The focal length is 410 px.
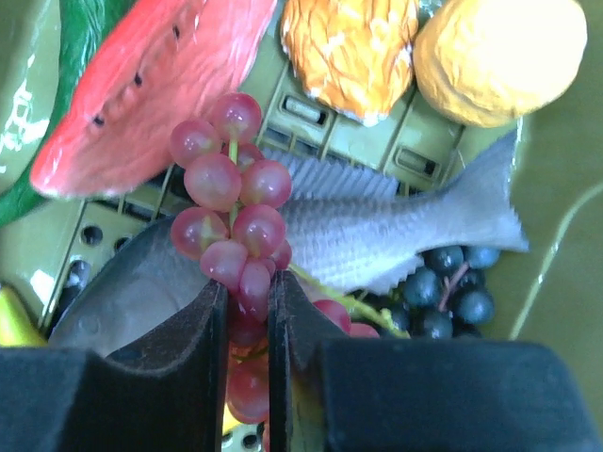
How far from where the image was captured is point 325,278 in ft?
0.57

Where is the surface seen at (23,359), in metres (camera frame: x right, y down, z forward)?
(-0.022, 0.011, 0.031)

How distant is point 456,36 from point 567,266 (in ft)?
0.35

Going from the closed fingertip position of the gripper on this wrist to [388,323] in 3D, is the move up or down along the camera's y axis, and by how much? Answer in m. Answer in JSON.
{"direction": "down", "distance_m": 0.026}

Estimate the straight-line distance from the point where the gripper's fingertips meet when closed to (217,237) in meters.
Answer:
0.02

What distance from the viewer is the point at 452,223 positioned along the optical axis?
0.580 feet

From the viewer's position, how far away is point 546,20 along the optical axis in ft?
0.50

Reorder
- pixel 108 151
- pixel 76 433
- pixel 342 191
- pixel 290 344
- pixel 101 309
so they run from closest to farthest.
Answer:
pixel 76 433 < pixel 290 344 < pixel 108 151 < pixel 101 309 < pixel 342 191

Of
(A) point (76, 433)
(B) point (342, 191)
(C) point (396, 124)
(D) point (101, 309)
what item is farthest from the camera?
(C) point (396, 124)

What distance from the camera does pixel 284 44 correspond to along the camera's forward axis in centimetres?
17.7

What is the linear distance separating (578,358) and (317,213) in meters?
0.12

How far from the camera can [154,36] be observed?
0.12 m

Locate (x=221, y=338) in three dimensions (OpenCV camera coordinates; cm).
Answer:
(-1.9, 2.7, 9.7)

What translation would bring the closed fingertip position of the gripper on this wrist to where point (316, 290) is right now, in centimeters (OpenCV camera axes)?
(2.4, 0.7, 1.8)

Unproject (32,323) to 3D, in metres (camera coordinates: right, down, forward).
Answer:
(-0.126, 0.046, 0.182)

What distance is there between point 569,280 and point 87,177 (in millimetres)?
191

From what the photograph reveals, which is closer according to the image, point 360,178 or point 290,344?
point 290,344

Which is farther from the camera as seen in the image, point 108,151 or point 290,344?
point 108,151

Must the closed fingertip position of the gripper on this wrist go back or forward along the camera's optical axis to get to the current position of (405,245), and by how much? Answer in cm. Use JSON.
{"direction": "forward", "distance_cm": 2.7}

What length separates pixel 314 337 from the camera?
8.3 cm

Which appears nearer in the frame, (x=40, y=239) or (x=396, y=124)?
(x=40, y=239)

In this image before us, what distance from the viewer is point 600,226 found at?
0.570ft

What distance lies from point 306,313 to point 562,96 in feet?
0.59

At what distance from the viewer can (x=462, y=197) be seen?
6.93 inches

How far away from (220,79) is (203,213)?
0.06 meters

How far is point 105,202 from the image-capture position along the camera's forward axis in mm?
185

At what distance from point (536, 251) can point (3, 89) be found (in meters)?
0.24
